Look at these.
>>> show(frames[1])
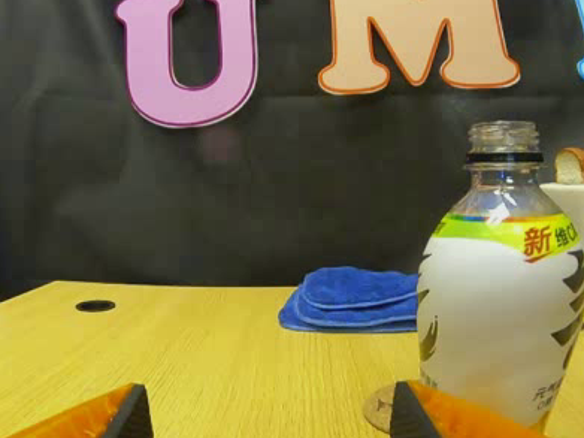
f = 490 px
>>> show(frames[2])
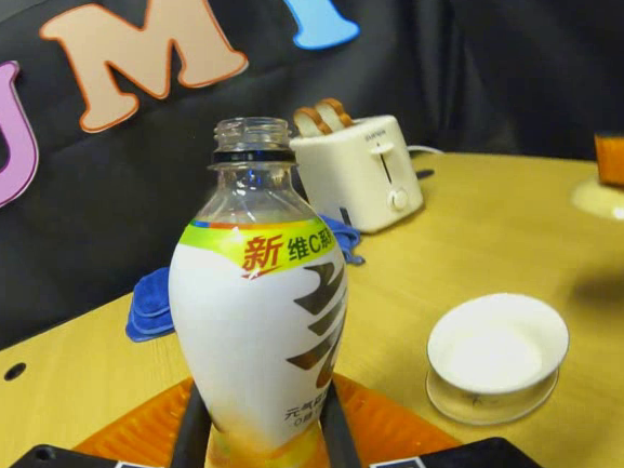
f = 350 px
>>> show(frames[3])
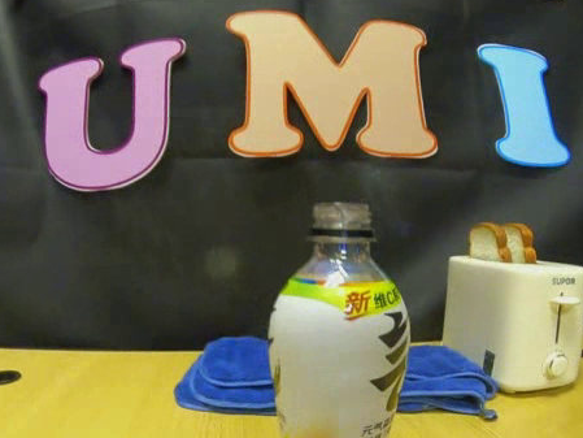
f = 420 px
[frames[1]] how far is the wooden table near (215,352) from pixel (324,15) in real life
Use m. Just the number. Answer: 0.614
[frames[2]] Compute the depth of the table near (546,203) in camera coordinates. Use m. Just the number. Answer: 0.402
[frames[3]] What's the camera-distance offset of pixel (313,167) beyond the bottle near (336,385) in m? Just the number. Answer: 0.526
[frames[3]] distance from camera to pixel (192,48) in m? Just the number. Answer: 0.667
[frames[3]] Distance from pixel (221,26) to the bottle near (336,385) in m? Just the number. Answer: 0.727
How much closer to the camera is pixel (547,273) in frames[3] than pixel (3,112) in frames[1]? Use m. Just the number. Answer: 0.324
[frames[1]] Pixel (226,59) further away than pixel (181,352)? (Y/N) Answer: Y
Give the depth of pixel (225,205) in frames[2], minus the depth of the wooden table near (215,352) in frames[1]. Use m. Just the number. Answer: -0.347
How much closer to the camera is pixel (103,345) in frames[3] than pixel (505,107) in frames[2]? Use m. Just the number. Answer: 0.120
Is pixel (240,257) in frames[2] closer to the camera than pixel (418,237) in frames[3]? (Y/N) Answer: Y
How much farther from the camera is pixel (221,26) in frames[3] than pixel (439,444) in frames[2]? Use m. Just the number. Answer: 0.595
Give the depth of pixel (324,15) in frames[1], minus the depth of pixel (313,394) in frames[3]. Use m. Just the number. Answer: 0.588
